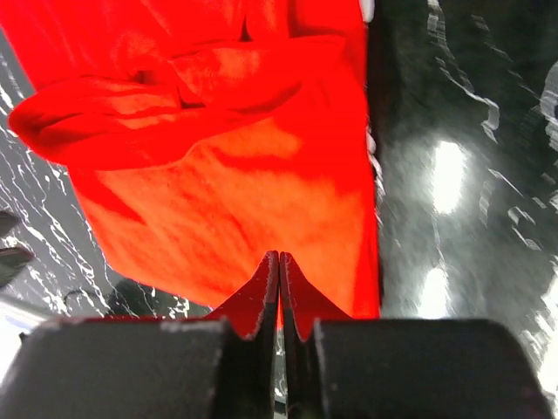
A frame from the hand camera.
depth from camera for point (x=491, y=166) -> Approximately 16.1 cm
Depth of point (x=398, y=204) from the viewer? -> Approximately 19.2 cm
Is it point (x=501, y=106) or point (x=32, y=250) that's closer to the camera? -> Point (x=501, y=106)
